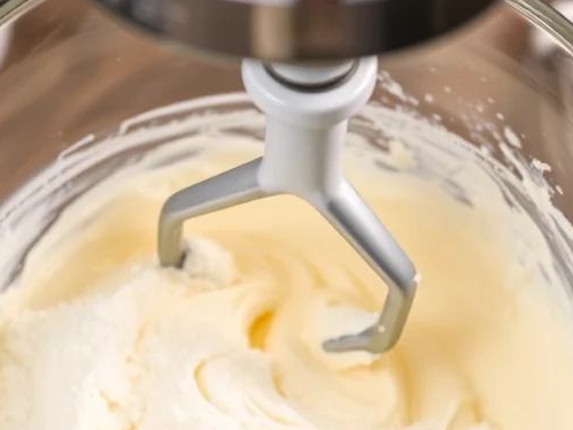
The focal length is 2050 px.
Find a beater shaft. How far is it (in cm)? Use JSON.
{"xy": [307, 178], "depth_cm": 47.4}
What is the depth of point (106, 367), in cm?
52.8
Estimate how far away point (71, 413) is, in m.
0.518
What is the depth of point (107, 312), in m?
0.538
